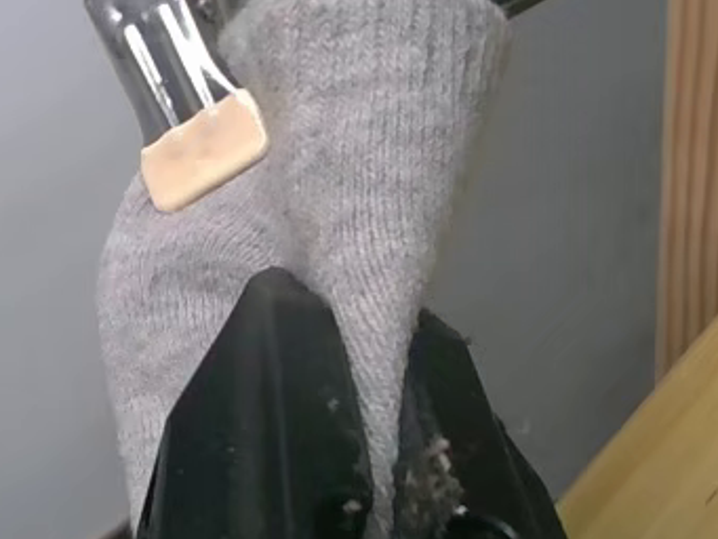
What distance is the ribbed light grey sock at <369, 116> from the camera at? Use a full sentence.
Along the camera's viewing axis, the ribbed light grey sock at <369, 116> is 8 centimeters out.
Find the depth of the point at <175, 306>. Use a full sentence.
The range from the camera to the point at <175, 306> is 11 centimeters.
At what distance from the camera does the point at <297, 32> appear? Use a full sentence.
The point at <297, 32> is at a depth of 9 centimeters.
Need to know the nearer one: the point at <285, 49> or the point at <457, 363>. Use a full sentence.
Measured from the camera, the closer of the point at <285, 49> and the point at <457, 363> is the point at <457, 363>.
Camera-to-point at <430, 247> range? Use a full sentence.
The point at <430, 247> lies at roughly 8 centimeters from the camera.
Not the pixel distance, the real one: how far is the point at <175, 306> from the ribbed light grey sock at <369, 116>? Use a full sentence.
The Euclidean distance from the point at <175, 306> to the ribbed light grey sock at <369, 116> measures 4 centimeters.
Depth to the point at <420, 241>, please. Use a full sentence.
Measured from the camera, the point at <420, 241> is 8 centimeters away.
How far is the point at <333, 196> from where the picture was taken? Use a full sentence.
Along the camera's viewing axis, the point at <333, 196> is 8 centimeters out.
